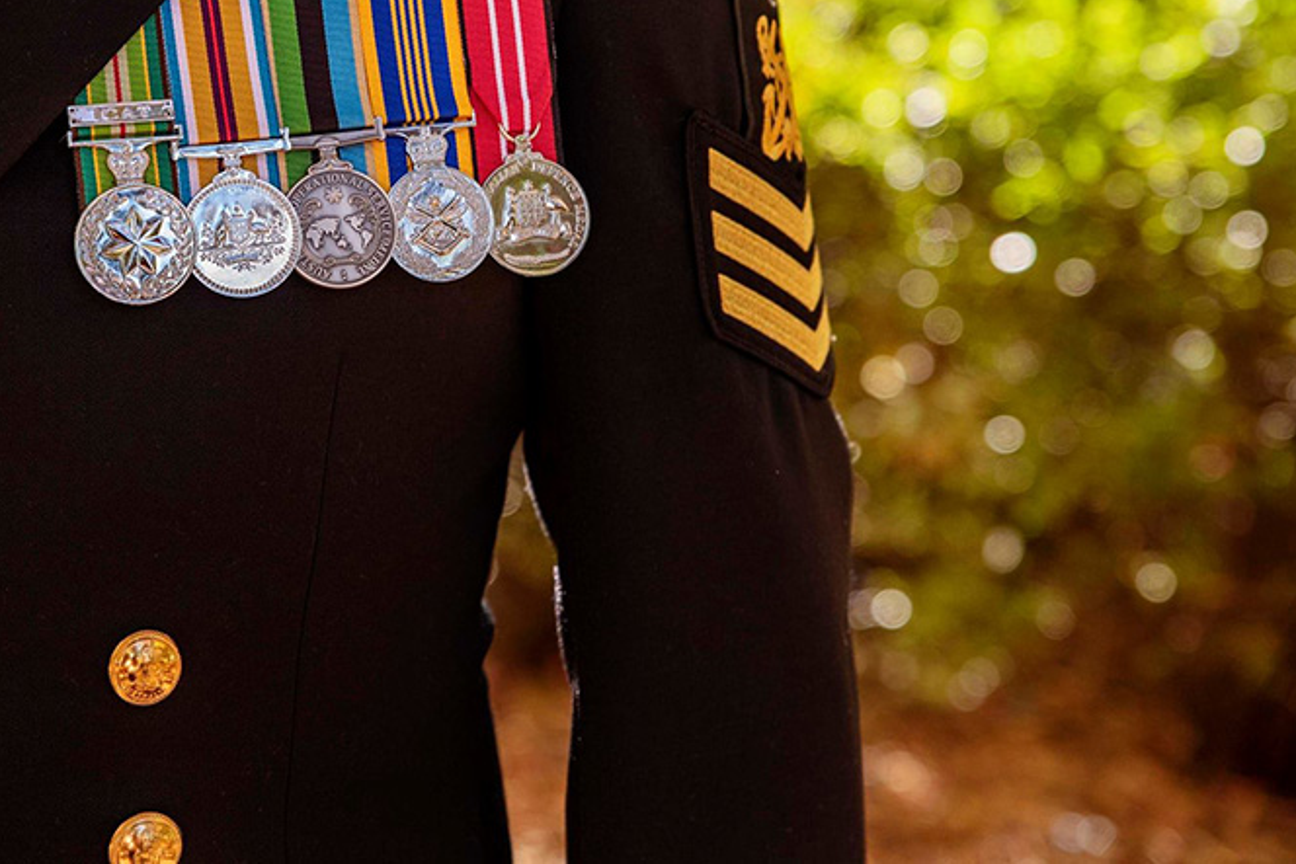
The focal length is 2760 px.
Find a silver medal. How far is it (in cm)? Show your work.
Pixel: (438, 213)
Edge pixels: (424, 129), (449, 279)
Apparent size = sqrt((449 - 424)**2 + (279 - 129)**2) = 152 px
Actual size ~ 5.1 cm
Distance from the camera = focal length * actual size / apparent size = 2760 * 5.1 / 152 = 92.6 cm
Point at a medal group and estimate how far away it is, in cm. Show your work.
Pixel: (299, 131)
Edge pixels: (81, 170), (549, 112)
Apparent size = sqrt((549 - 81)**2 + (170 - 112)**2) = 472 px
Actual size ~ 15.8 cm
Distance from the camera = focal length * actual size / apparent size = 2760 * 15.8 / 472 = 92.4 cm
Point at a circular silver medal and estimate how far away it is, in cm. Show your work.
Pixel: (135, 236)
Edge pixels: (125, 147), (141, 303)
Apparent size = sqrt((141 - 125)**2 + (303 - 147)**2) = 157 px
Actual size ~ 5.1 cm
Distance from the camera = focal length * actual size / apparent size = 2760 * 5.1 / 157 = 89.7 cm
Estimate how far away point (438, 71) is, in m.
0.933
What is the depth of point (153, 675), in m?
0.912
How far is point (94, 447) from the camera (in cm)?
90.6
